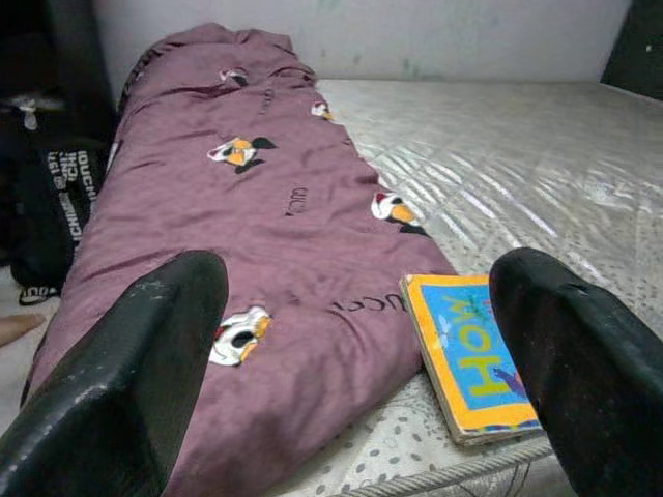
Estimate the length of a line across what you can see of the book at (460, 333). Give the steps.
Real span ≈ 16.8 cm
Endpoints: (440, 276), (498, 438)
Apparent span = √((498 - 440)² + (438 - 276)²) = 172 px
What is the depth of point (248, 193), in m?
0.654
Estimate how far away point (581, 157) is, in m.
0.942
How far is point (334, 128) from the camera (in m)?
0.911
